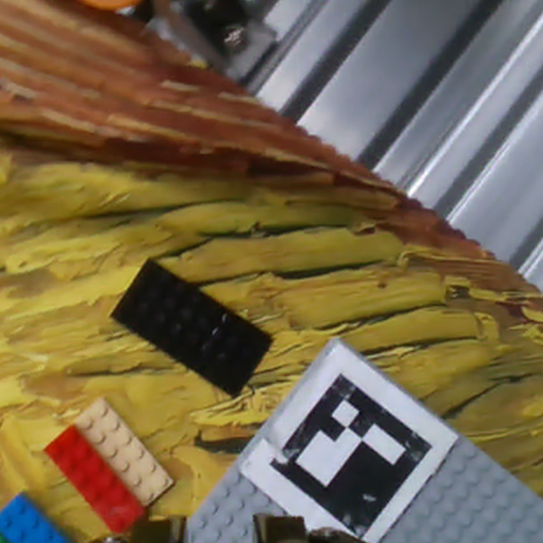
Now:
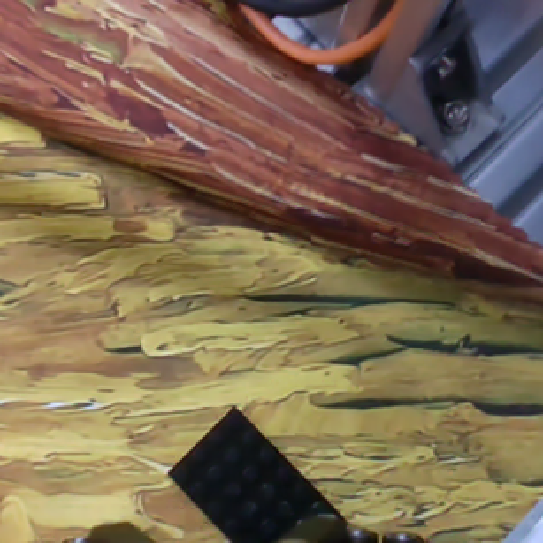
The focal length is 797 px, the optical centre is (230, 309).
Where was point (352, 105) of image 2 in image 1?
[148, 40]
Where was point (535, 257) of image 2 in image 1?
[314, 148]
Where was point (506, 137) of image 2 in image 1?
[285, 47]
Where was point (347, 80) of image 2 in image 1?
[143, 19]
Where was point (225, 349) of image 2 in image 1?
[73, 259]
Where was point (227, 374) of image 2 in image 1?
[77, 278]
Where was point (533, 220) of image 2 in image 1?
[311, 115]
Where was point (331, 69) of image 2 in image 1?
[129, 11]
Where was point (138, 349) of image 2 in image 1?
[4, 269]
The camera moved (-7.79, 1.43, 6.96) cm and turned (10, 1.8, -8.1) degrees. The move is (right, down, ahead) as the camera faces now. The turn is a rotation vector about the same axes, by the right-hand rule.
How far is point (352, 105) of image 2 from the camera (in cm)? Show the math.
Same point in image 1: (148, 40)
Lens distortion: small
With the camera's turn undone = (148, 40) rotated by (-10, -1.8, 8.1) degrees = (154, 177)
Shift in x = 154 − 352 = -198 px
Pixels from centre = 154 − 230 = -76 px
Depth = (focal length × move right − pixels from centre × move ahead) ÷ shift = (797 × (-7.79) − (-76) × 6.96) ÷ (-198) = (-6208.63 − (-528.96)) ÷ (-198) = -5679.67 ÷ (-198) = 28.7 cm
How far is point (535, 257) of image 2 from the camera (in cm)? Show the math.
Same point in image 1: (314, 148)
Lens distortion: small
With the camera's turn undone = (314, 148) rotated by (-10, -1.8, 8.1) degrees = (299, 300)
Shift in x = 299 − 535 = -236 px
Pixels from centre = 299 − 230 = 69 px
Depth = (focal length × move right − pixels from centre × move ahead) ÷ shift = (797 × (-7.79) − 69 × 6.96) ÷ (-236) = (-6208.63 − 480.24) ÷ (-236) = -6688.87 ÷ (-236) = 28.3 cm
